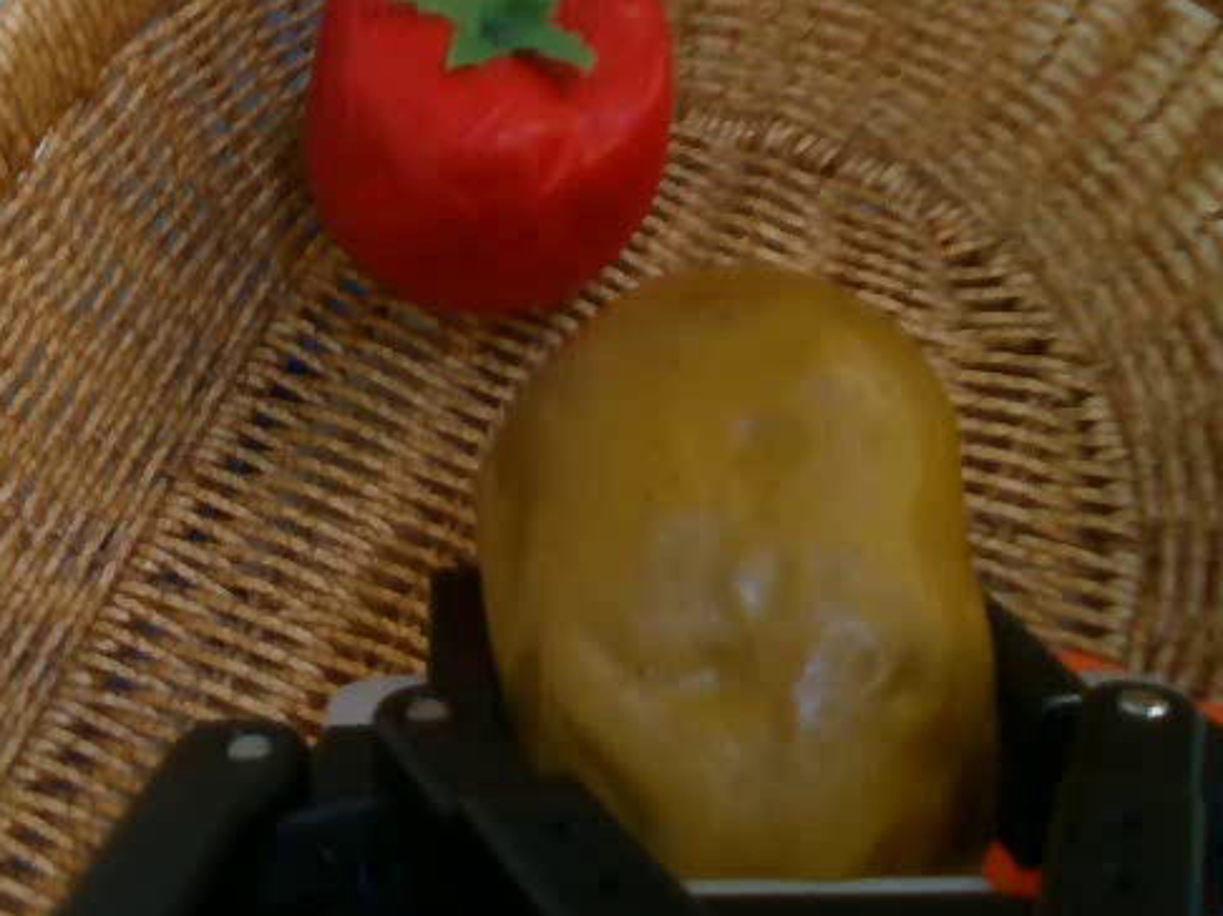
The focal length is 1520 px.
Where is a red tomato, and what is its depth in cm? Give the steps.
Pixel: (481, 106)
Opposite edges: (308, 95), (673, 95)
Size in pixels = 673 - 308 = 365 px
Physical size ≈ 6.5 cm
Distance from the camera = focal length · physical size / size in pixels = 1520 · 6.5 / 365 = 27.1 cm
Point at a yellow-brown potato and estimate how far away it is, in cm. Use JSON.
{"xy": [746, 559], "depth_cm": 14.1}
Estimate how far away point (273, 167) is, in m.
0.311
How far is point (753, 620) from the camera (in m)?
0.139
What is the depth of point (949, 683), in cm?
14.3
